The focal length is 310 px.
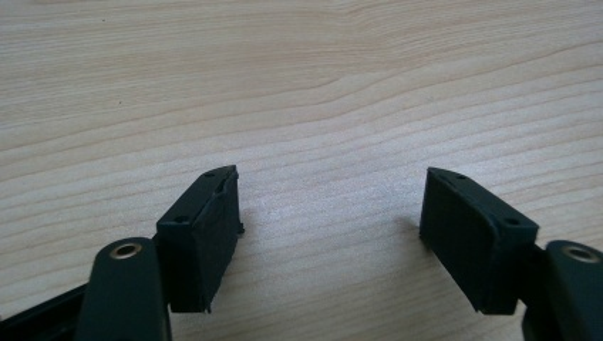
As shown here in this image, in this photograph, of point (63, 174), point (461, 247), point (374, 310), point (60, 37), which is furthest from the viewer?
point (60, 37)

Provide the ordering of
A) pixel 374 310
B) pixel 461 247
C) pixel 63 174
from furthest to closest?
pixel 63 174
pixel 374 310
pixel 461 247

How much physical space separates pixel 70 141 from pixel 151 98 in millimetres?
36

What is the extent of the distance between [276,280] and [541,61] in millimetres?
162

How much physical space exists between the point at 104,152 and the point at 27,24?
0.102 metres

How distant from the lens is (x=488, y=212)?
0.219 feet

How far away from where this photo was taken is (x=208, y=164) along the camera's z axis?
0.392 ft

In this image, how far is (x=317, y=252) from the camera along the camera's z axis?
103mm

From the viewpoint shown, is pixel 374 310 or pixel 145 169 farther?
pixel 145 169

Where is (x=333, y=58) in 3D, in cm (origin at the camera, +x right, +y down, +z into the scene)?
(1.5, -5.4, 15.0)

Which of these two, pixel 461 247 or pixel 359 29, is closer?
pixel 461 247

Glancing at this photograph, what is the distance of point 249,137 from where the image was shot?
12.6cm

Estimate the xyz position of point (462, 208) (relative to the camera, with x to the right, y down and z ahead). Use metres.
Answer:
(0.038, 0.009, 0.073)

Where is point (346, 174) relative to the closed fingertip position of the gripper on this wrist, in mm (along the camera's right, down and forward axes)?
(7, -6, 5)

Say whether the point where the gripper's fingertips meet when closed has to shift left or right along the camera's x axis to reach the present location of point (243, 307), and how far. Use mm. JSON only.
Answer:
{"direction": "left", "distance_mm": 27}

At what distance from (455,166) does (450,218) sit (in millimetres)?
49

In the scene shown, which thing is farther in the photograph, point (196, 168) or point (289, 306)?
point (196, 168)

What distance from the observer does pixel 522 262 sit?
63 millimetres

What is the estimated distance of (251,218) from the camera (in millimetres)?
109

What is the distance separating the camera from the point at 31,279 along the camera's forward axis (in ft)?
0.320

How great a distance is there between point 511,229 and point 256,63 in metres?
0.124

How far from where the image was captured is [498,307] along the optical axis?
6.8 cm

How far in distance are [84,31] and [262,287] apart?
0.159 metres

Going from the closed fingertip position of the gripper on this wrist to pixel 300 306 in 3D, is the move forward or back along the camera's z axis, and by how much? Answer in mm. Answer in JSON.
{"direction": "back", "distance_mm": 19}

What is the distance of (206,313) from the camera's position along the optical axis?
0.094 meters

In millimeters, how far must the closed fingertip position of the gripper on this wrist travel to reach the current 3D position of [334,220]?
11

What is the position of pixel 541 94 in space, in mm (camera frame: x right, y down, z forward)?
(109, -35, 140)
